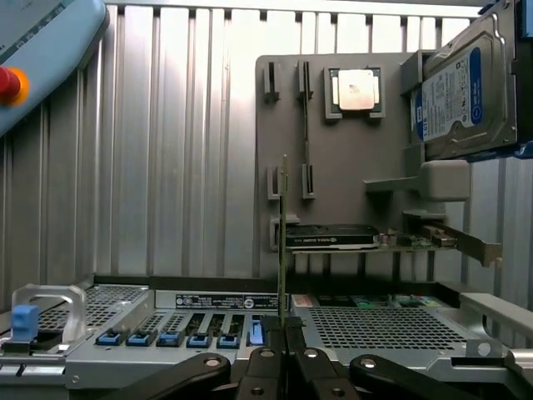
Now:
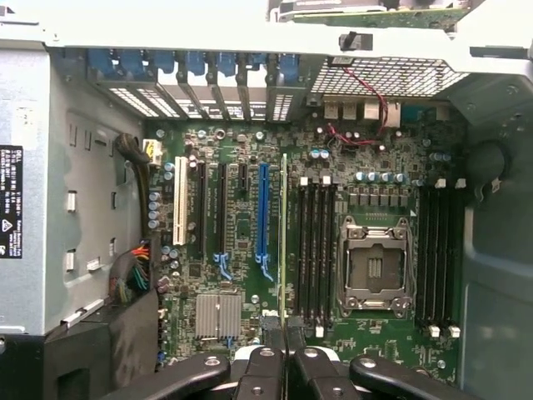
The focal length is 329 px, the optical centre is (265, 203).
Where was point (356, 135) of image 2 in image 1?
hidden
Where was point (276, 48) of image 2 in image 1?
hidden
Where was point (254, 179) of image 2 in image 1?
hidden
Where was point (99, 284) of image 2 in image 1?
out of view
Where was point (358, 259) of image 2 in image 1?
out of view
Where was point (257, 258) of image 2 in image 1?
out of view
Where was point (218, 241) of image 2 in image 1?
out of view
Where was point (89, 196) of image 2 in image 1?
out of view
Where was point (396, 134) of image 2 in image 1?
hidden
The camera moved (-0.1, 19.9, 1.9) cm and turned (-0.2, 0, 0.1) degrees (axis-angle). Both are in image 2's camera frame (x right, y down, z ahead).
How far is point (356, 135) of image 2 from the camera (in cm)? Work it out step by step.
Match in image 1: hidden, so can't triangulate
Depth ~ 32.1 cm
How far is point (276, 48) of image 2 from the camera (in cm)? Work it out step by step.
Match in image 1: hidden, so can't triangulate
Depth ~ 18.1 cm
